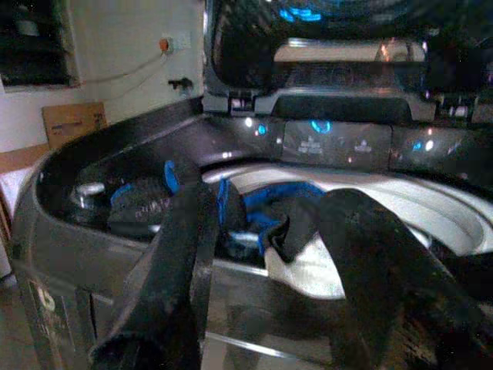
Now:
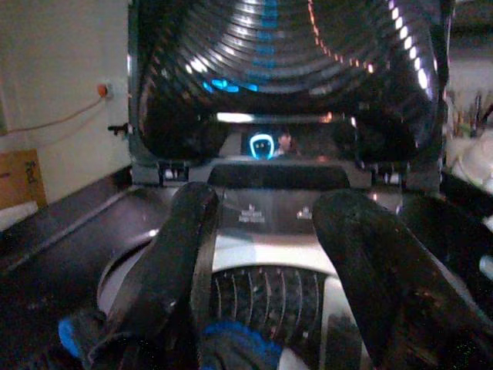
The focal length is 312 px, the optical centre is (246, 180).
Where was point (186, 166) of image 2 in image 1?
[254, 95]
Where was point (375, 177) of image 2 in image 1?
[439, 110]
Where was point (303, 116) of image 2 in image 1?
[371, 45]
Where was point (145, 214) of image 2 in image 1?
[214, 139]
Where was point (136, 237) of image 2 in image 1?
[206, 157]
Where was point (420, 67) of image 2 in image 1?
out of view
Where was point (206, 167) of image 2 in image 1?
[271, 97]
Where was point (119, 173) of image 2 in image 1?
[192, 101]
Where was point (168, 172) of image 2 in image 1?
[236, 102]
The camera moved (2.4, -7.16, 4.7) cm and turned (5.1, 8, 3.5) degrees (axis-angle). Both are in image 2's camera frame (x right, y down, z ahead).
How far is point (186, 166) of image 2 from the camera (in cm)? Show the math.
Same point in image 1: (254, 95)
Lens distortion: small
With the camera's turn undone = (254, 95) rotated by (-5.1, -8, -3.5) degrees = (206, 125)
Parallax in y = 125 − 166 = -41 px
Pixels from centre = 125 − 180 = -55 px
Depth = (focal length × move down − pixels from centre × move ahead) ÷ parallax = (312 × (-7.16) − (-55) × 4.7) ÷ (-41) = (-2233.92 − (-258.5)) ÷ (-41) = -1975.42 ÷ (-41) = 48.2 cm
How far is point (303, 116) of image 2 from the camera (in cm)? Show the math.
Same point in image 1: (371, 45)
Lens distortion: small
With the camera's turn undone = (371, 45) rotated by (-5.1, -8, -3.5) degrees = (313, 76)
Parallax in y = 76 − 116 = -40 px
Pixels from centre = 76 − 180 = -104 px
Depth = (focal length × move down − pixels from centre × move ahead) ÷ parallax = (312 × (-7.16) − (-104) × 4.7) ÷ (-40) = (-2233.92 − (-488.8)) ÷ (-40) = -1745.12 ÷ (-40) = 43.6 cm
